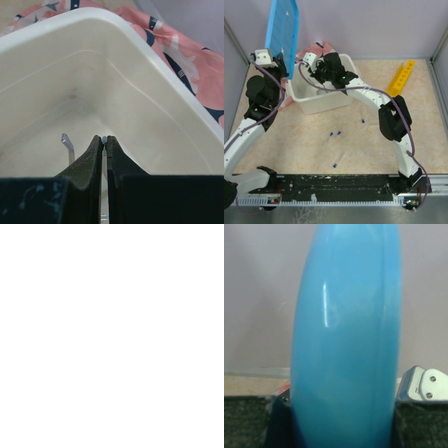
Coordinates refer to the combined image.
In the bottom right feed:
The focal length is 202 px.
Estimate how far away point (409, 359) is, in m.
0.651
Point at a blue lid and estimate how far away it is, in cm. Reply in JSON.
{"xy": [346, 317], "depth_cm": 6.1}
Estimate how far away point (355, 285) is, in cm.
6.2
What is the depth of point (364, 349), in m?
0.060
